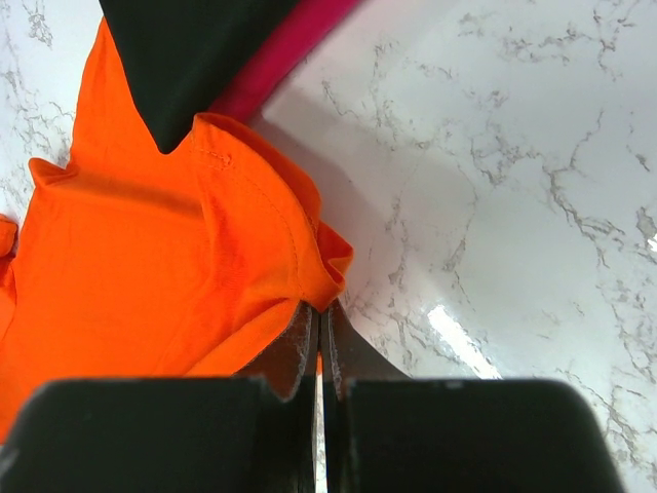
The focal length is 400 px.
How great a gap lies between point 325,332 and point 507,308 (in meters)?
0.093

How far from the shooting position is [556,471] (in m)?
0.029

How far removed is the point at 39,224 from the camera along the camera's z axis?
15.29 inches

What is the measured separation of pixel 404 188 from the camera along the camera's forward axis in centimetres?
18.1

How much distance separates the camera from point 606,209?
0.459ft

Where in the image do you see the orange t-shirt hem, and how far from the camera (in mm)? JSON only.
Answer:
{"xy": [329, 272], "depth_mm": 150}

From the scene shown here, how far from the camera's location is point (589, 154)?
0.141m

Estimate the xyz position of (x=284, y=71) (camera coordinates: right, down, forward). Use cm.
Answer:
(-2.1, -8.8, 20.0)

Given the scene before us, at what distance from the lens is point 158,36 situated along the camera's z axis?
18.3cm

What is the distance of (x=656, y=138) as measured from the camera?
0.428 ft

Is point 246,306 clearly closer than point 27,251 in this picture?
Yes

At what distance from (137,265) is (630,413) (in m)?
0.303

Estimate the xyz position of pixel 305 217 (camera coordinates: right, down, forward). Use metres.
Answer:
(-0.008, -0.012, 0.161)

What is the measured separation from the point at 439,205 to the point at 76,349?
372mm

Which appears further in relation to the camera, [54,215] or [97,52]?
[54,215]

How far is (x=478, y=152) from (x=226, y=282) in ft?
0.487

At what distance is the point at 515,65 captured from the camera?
0.495 feet
